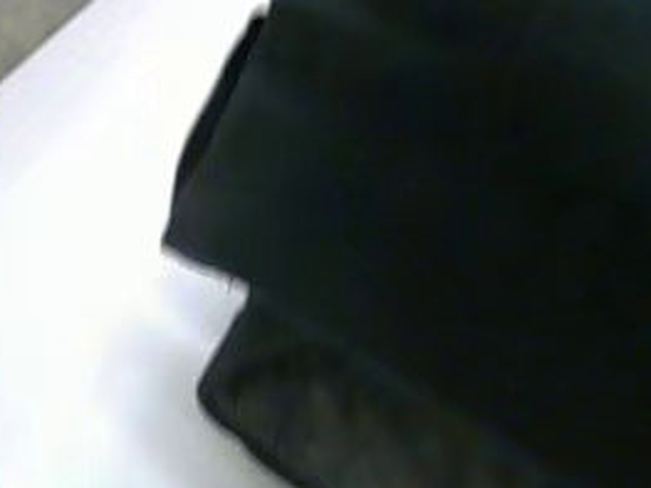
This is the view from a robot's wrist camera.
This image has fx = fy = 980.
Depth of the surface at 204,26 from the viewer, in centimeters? 48.6 centimeters
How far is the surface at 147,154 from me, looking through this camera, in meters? 0.406 meters
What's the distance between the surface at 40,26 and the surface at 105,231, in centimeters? 32.3 centimeters
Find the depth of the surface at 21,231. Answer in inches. 16.7 inches
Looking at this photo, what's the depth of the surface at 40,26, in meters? 0.646 meters
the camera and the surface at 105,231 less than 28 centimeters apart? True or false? false
